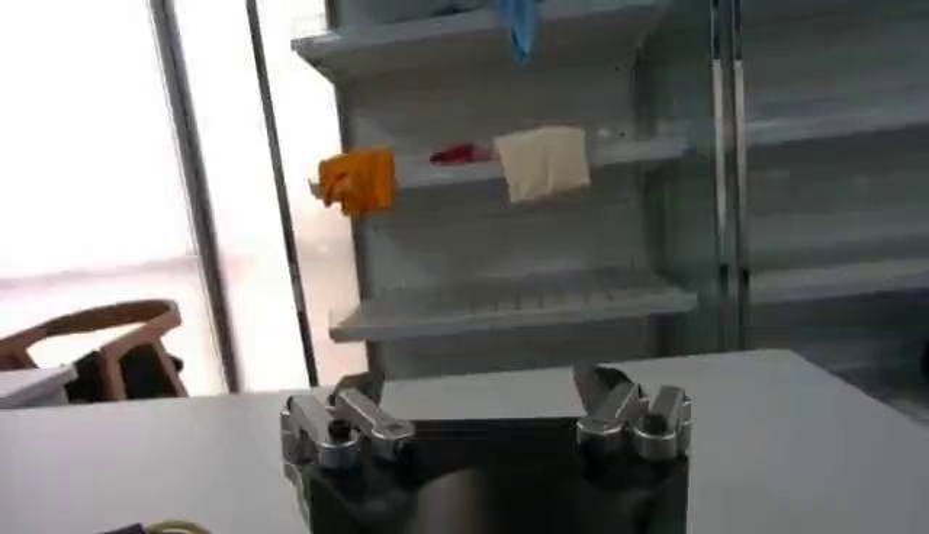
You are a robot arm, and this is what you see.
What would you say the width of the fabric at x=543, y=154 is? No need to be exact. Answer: 19 cm
